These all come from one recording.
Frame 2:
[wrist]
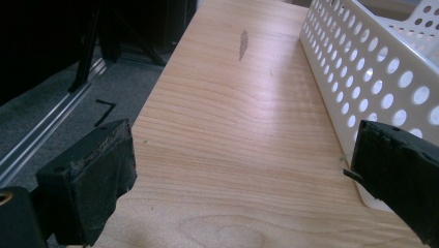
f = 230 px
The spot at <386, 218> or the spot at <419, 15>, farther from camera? spot at <419, 15>
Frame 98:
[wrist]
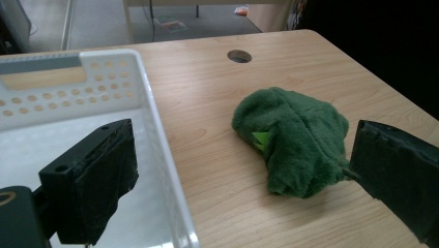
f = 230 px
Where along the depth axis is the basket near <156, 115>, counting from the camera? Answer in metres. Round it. 0.20
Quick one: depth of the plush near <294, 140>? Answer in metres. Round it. 0.23
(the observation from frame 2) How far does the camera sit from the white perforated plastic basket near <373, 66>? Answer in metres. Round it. 0.15
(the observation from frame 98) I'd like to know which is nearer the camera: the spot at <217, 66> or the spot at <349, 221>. spot at <349, 221>
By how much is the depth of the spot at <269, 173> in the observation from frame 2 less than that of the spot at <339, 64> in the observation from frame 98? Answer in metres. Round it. 0.33
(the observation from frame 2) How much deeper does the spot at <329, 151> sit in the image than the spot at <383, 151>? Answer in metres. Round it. 0.09
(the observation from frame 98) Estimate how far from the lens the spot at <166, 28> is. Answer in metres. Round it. 1.95
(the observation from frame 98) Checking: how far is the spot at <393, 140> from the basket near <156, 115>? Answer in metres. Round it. 0.17
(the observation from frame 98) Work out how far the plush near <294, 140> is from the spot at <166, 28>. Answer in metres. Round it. 1.99
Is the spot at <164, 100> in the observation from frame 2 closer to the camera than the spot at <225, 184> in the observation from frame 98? yes
